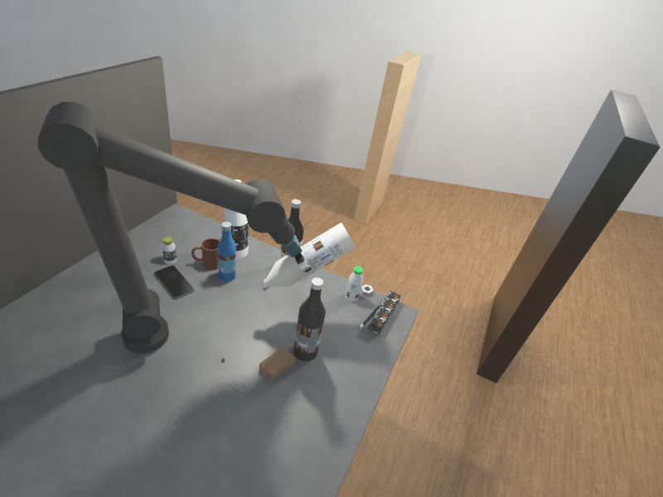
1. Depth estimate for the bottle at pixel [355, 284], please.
~143 cm
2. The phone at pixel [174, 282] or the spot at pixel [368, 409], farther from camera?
The phone at pixel [174, 282]
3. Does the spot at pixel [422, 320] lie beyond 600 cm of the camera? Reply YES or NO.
NO
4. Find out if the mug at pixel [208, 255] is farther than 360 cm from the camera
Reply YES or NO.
NO
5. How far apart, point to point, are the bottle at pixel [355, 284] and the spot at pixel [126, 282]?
~71 cm
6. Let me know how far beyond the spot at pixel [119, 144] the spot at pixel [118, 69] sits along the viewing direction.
~45 cm
